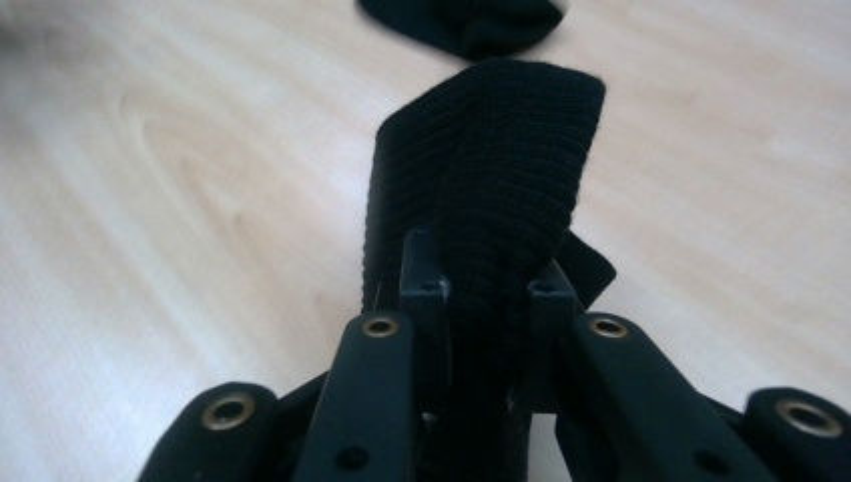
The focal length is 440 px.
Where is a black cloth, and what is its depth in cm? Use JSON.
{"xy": [480, 29], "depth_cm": 24.3}
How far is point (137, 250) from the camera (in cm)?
19.1
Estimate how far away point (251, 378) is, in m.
0.162
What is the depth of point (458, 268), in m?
0.084
